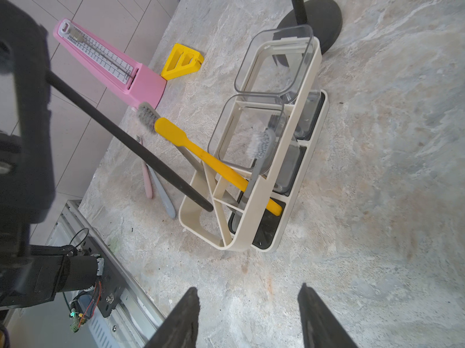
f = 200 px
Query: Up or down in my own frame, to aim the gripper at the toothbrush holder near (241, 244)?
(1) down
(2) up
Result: (1)
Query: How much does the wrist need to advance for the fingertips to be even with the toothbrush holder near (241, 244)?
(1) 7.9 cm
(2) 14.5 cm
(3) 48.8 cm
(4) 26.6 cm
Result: (1)
